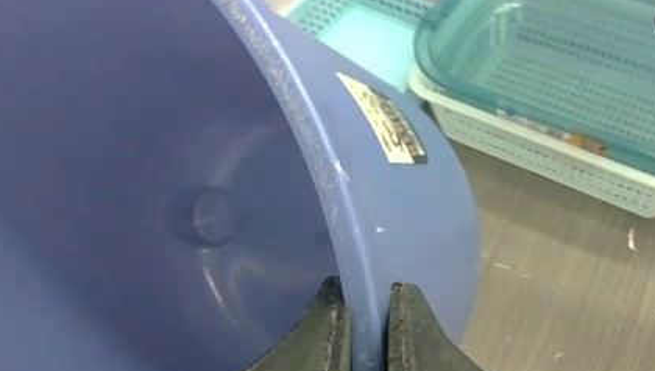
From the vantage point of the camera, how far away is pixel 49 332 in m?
0.265

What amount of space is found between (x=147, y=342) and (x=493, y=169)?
60.5cm

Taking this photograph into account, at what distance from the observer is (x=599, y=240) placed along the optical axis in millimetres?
729

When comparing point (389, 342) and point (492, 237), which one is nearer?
point (389, 342)

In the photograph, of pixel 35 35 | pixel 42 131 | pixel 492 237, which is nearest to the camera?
pixel 35 35

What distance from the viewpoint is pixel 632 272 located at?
27.57 inches

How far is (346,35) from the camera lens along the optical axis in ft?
3.226

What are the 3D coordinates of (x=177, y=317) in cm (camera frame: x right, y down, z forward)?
(-6.2, 5.5, 28.2)

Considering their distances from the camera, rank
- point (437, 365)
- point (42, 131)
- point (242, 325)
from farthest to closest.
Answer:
point (242, 325), point (42, 131), point (437, 365)

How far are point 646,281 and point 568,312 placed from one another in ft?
0.310

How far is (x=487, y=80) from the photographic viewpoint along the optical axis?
84.9 cm

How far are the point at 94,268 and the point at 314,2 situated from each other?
0.725m

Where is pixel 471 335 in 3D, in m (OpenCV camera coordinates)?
(0.150, 0.155, 0.682)

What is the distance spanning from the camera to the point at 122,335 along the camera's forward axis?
0.275 metres

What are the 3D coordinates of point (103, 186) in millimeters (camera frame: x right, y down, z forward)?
(-88, 1, 273)

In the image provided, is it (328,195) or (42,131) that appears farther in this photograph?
(42,131)

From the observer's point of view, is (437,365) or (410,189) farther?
(410,189)

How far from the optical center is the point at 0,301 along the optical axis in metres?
0.261

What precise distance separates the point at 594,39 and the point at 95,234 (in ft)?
2.411

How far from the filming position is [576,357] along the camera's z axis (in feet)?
2.137

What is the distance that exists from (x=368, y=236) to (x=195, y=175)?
0.562 ft

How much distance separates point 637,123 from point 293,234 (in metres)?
0.632

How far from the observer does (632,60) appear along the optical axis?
810 mm
